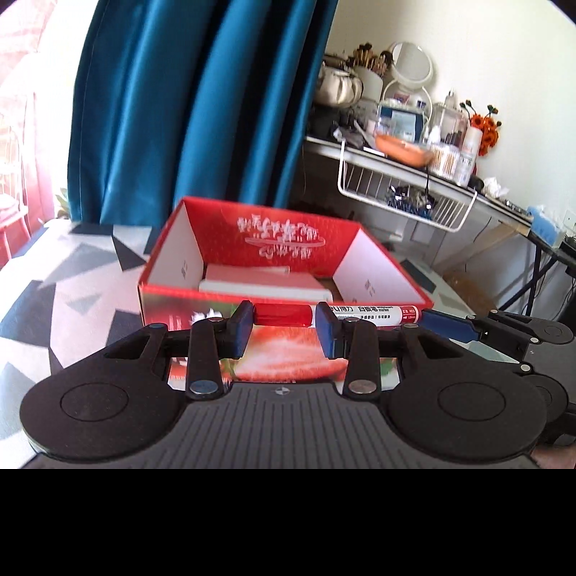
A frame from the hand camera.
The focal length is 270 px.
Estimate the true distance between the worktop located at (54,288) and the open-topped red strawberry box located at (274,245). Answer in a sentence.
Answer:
The worktop located at (54,288) and the open-topped red strawberry box located at (274,245) sit about 37.2 centimetres from each other.
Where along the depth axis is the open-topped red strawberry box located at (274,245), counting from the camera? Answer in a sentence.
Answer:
In this image, the depth of the open-topped red strawberry box located at (274,245) is roughly 44.3 centimetres.
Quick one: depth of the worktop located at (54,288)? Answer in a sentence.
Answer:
The range from the camera to the worktop located at (54,288) is 29.8 centimetres.
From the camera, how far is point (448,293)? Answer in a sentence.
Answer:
The scene depth at point (448,293) is 56.9 centimetres.
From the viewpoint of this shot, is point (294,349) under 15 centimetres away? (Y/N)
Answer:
N.
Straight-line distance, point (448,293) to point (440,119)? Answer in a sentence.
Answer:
The actual distance between point (448,293) and point (440,119) is close to 65.4 centimetres.
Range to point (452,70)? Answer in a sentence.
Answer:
Looking through the camera, point (452,70) is about 80.2 centimetres away.
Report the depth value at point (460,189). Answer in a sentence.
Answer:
The distance from the camera to point (460,189) is 53.4 centimetres.
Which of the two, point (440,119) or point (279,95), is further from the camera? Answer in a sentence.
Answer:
Looking at point (440,119) and point (279,95), the one further back is point (440,119).
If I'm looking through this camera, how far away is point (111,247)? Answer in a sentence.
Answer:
The scene depth at point (111,247) is 44.0 centimetres.
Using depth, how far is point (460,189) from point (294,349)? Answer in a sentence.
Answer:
A straight line from point (460,189) to point (294,349) would be 55.3 centimetres long.
